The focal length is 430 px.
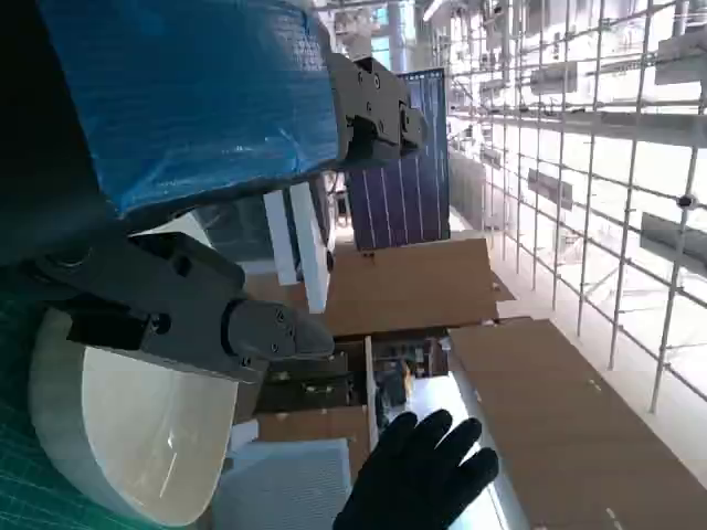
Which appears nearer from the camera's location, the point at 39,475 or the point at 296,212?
the point at 39,475

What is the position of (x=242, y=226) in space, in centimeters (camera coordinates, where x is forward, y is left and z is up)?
(172.2, 43.5, 16.3)

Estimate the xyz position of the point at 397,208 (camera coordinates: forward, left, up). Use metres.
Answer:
(1.583, -0.165, 0.218)

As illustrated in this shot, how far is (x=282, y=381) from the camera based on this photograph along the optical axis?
9.832ft

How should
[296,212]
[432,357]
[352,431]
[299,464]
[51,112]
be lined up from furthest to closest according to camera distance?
1. [432,357]
2. [352,431]
3. [296,212]
4. [299,464]
5. [51,112]

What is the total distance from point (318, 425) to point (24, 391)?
2.475 meters

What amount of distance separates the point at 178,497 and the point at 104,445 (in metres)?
0.083

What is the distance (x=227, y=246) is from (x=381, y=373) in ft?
6.100

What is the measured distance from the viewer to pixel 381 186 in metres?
1.550

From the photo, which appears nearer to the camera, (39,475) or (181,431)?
(39,475)

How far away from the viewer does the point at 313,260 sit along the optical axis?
144.1 cm

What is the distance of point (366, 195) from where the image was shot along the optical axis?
156.4 centimetres

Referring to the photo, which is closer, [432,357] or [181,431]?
[181,431]

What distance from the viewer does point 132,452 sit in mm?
342

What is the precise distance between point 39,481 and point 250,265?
1.484 m

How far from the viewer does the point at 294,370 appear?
122.15 inches

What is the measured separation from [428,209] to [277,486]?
1026 mm

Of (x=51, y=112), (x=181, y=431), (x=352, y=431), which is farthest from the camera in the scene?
(x=352, y=431)

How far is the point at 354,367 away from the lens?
313.1cm

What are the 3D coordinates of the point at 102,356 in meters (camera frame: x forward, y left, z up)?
(0.320, 0.186, -0.066)

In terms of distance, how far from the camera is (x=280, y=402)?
2794 mm

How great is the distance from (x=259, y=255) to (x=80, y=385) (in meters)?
1.511

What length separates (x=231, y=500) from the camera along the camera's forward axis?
3.352ft
